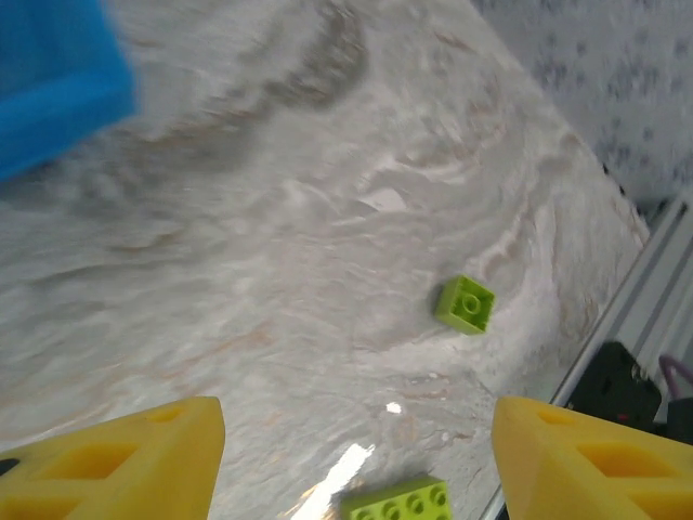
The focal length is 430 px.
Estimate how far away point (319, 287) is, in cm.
27.9
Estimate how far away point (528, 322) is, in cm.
33.9
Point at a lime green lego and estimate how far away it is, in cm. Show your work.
Location: (419, 498)
Endpoints: (344, 498), (447, 498)
Size in the image = 447 - 344 = 103 px
Physical size ~ 6.2 cm
Depth = focal length * physical size / size in the image = 430 * 6.2 / 103 = 25.9 cm
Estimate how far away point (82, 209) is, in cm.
23.7
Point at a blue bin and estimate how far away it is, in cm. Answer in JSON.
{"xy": [51, 111], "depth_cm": 19.3}
